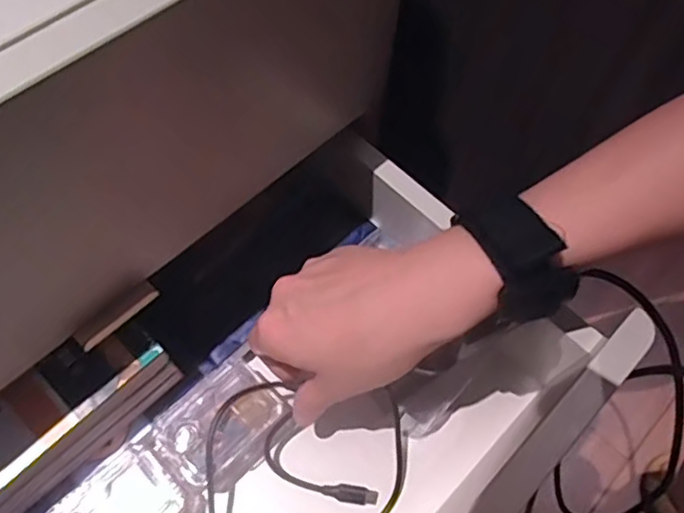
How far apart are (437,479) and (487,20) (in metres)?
0.330

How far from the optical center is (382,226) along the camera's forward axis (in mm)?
435

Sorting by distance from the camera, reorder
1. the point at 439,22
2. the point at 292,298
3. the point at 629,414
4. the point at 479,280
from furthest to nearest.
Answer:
the point at 629,414, the point at 439,22, the point at 292,298, the point at 479,280

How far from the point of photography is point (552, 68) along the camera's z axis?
0.416 meters

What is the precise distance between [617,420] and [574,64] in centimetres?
34.9

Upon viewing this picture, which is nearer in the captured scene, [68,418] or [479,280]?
[479,280]

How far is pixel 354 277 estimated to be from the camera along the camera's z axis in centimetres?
27.6

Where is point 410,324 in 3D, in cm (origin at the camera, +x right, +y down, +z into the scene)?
(3.0, 3.0, 26.1)

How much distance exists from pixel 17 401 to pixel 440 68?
0.346m

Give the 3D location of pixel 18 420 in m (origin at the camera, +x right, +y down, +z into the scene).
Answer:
(-0.165, 0.084, 0.305)

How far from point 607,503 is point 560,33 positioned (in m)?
0.406

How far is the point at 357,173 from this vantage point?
40.9 centimetres

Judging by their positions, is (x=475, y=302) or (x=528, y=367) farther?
(x=528, y=367)

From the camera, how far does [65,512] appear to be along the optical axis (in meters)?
0.332

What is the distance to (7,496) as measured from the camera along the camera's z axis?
0.322 metres

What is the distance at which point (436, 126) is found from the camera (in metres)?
0.474

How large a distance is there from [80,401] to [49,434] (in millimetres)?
21

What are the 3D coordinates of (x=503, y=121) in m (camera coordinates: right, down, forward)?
(0.120, -0.101, 0.448)

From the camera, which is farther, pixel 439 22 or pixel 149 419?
pixel 439 22

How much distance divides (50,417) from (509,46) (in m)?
0.363

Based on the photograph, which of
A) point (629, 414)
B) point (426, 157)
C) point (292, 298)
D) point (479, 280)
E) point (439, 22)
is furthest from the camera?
point (629, 414)

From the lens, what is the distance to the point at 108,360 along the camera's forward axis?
0.325 metres

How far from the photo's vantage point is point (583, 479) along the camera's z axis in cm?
54.9
